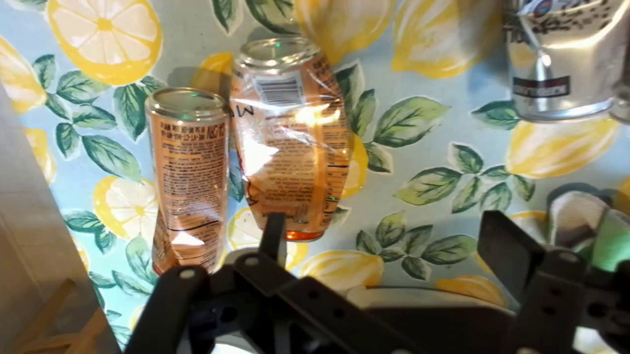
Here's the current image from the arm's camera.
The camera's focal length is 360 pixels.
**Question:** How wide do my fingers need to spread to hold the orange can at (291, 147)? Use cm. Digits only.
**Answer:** 8.3

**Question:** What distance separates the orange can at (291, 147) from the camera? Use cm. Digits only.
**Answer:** 25.3

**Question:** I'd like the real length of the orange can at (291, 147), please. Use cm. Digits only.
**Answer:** 14.9

